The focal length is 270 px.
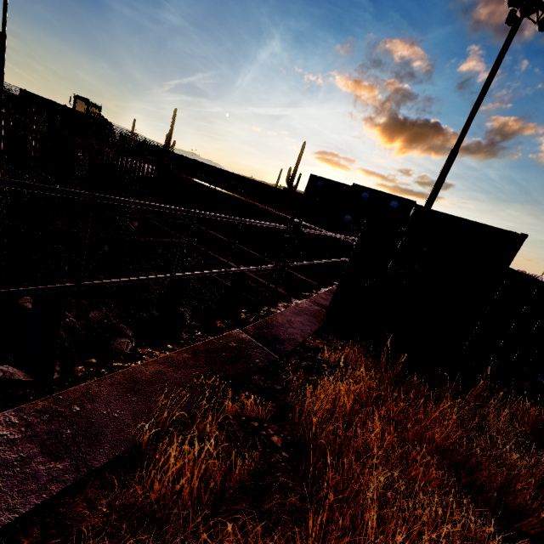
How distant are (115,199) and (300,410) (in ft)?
7.01

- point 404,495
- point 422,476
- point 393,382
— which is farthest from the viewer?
point 393,382

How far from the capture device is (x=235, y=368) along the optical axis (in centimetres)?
251

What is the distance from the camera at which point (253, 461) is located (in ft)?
5.62

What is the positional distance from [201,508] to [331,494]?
669 millimetres

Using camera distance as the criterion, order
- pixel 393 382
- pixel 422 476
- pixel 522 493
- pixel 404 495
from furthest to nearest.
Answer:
pixel 393 382 > pixel 522 493 > pixel 422 476 > pixel 404 495

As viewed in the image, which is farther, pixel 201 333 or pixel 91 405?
pixel 201 333

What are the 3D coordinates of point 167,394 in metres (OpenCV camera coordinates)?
(-0.76, 0.90, 1.98)

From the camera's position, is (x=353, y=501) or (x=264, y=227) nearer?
(x=353, y=501)

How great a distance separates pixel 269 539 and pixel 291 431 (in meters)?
0.75

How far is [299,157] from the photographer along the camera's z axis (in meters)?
39.3

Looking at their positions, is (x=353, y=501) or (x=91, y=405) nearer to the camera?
(x=353, y=501)

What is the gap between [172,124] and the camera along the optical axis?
1875 inches

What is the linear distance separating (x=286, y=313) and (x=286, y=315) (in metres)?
0.10

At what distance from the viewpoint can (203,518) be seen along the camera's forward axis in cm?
137

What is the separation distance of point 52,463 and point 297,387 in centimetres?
189

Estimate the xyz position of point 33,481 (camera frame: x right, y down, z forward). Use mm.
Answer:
(-1110, 976, 1267)

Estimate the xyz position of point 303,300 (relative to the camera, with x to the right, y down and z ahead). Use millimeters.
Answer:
(580, 519, 4953)

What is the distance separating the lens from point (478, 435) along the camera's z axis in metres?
2.44

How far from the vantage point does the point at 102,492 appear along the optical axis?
1344 mm

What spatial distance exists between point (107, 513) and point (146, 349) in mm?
1287

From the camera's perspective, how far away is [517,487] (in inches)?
81.9

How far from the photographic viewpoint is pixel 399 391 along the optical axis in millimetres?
3033
